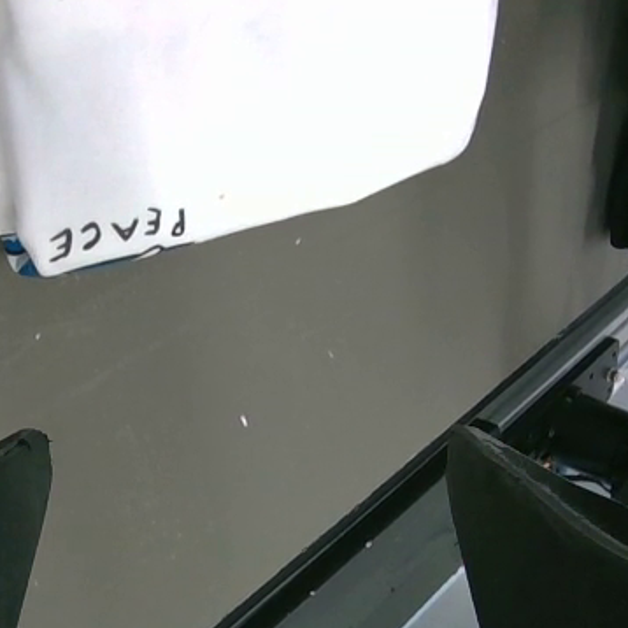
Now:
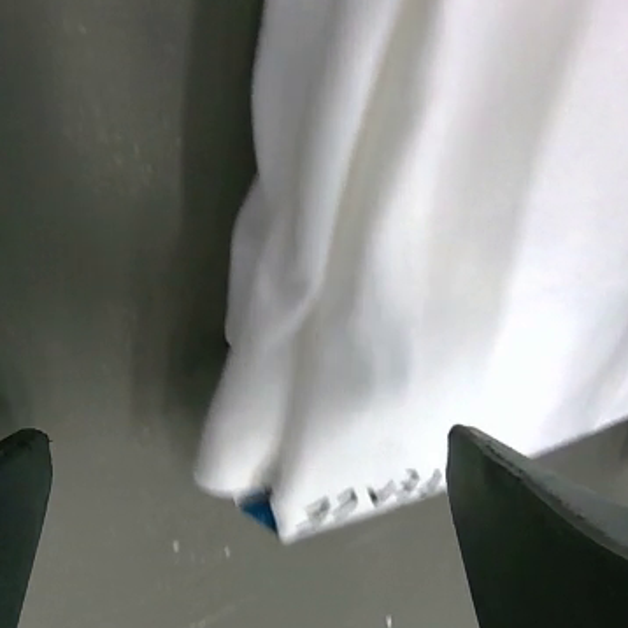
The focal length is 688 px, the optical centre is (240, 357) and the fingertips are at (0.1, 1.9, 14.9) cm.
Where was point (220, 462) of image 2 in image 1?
out of view
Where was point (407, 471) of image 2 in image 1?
[150, 210]
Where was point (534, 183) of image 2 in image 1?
out of view
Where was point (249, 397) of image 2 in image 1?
out of view
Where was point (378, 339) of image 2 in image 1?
[53, 63]
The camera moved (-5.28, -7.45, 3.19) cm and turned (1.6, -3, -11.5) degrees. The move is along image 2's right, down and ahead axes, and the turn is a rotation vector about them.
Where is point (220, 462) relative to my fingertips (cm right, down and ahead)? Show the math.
Match in image 1: out of view, so can't triangulate
Depth by eye ≈ 15.9 cm
Right of the camera = (x - centre x) × depth / focal length = (220 - 240) × 15.9 / 688 = -0.5 cm
Down from the camera = (y - centre y) × depth / focal length = (462 - 357) × 15.9 / 688 = 2.4 cm
From the fingertips = (right, down, depth) - fingertips = (-0.5, 2.4, 15.9) - (0.1, 1.9, 14.9) = (-0.6, 0.5, 1.0) cm
Would the fingertips close on that exact spot? maybe
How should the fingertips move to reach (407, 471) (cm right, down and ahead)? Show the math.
Match in image 1: (150, 210)
Lens distortion: small
With the camera's turn undone = (150, 210) rotated by (-1.6, 3, 11.5) degrees = (215, 219)
Disparity in y = 219 - 471 = -252 px
Pixels from centre = 219 - 357 = -138 px
Depth = (focal length × move down - pixels from centre × move ahead) / disparity = (688 × (-7.45) - (-138) × 3.19) / (-252) = (-5125.6 - (-440.22)) / (-252) = -4685.38 / (-252) = 18.6 cm
Right of the camera = (x - centre x) × depth / focal length = (407 - 240) × 18.6 / 688 = 4.5 cm
Down from the camera = (y - centre y) × depth / focal length = (471 - 357) × 18.6 / 688 = 3.1 cm
From the fingertips = (right, down, depth) - fingertips = (4.5, 3.1, 18.6) - (0.1, 1.9, 14.9) = (4.4, 1.2, 3.7) cm
Would the fingertips close on that exact spot? no
